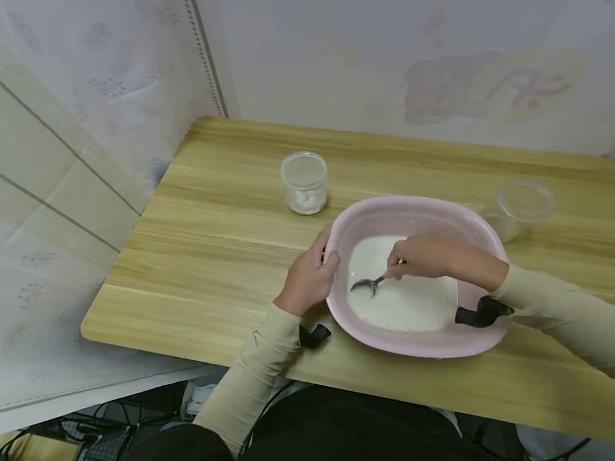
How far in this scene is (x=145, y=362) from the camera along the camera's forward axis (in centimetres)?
60.6

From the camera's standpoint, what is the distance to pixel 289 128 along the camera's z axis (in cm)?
72.1

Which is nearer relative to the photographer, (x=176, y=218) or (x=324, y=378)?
(x=324, y=378)

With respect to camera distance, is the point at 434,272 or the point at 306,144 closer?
the point at 434,272

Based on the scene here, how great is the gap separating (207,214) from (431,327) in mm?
486

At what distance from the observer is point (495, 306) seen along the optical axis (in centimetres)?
38.3

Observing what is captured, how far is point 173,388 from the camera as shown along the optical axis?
0.99 metres

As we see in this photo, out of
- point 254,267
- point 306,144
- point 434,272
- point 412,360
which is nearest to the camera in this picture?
point 434,272

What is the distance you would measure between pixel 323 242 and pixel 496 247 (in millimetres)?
275

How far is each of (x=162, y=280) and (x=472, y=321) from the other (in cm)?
51.8

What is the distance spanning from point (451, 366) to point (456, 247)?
229 millimetres

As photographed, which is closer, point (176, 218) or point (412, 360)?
point (412, 360)

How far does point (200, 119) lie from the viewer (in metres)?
0.77

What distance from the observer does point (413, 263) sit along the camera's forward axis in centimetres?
42.4

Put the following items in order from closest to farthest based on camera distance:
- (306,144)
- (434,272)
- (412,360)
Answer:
(434,272), (412,360), (306,144)

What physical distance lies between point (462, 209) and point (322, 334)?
1.065ft

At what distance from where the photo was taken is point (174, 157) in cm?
70.5

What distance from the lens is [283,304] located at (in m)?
0.42

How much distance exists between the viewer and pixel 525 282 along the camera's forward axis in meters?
0.34

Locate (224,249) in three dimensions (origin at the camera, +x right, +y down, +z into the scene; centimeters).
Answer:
(-16.1, 4.2, 58.1)

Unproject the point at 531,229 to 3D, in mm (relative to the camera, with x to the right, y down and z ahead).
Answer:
(450, -1, 596)

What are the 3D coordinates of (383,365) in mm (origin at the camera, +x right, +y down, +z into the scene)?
(121, 239, 475)

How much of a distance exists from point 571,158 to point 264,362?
751 mm
